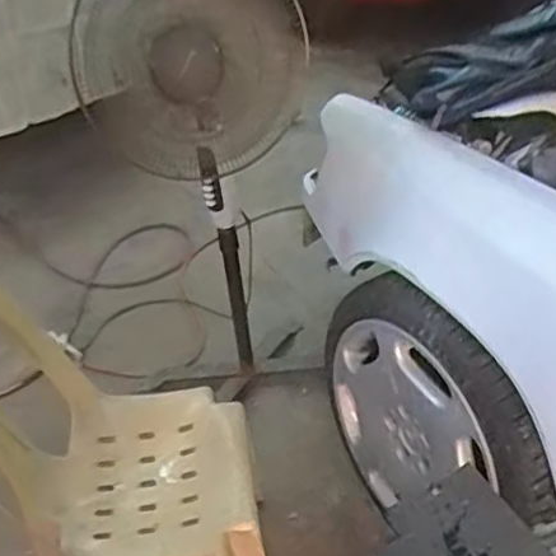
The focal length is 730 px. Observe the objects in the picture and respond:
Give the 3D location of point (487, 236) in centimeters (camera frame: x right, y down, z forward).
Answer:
(32.9, -6.3, 117.6)

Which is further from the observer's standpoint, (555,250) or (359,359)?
(359,359)

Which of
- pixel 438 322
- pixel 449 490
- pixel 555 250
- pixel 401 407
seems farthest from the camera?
pixel 401 407

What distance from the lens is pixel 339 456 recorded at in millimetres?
1667

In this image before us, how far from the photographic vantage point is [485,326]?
1.194 m

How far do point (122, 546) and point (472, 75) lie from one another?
941 mm

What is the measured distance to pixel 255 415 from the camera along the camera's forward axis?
1.836m

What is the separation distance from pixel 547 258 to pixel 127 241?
62.96 inches

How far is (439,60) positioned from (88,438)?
95.2 cm

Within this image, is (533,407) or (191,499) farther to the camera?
(191,499)

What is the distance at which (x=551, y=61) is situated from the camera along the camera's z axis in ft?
3.738

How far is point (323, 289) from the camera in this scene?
211.9cm

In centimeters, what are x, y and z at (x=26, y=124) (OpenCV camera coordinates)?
(-82.7, -49.8, 244.5)

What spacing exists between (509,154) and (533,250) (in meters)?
0.184

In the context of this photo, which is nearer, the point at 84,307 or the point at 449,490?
the point at 449,490

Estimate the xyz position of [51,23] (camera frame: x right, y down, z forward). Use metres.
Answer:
(-0.664, -0.737, 2.216)

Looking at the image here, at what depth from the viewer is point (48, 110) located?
2422mm

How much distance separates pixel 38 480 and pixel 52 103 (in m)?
1.446

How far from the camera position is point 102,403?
1.415 meters

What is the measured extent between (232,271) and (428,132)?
0.670 metres

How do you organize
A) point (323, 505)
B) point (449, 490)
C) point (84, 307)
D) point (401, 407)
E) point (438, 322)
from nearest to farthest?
point (449, 490) < point (438, 322) < point (401, 407) < point (323, 505) < point (84, 307)

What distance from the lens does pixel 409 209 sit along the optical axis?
1291 millimetres

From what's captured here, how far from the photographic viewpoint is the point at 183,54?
4.475 ft
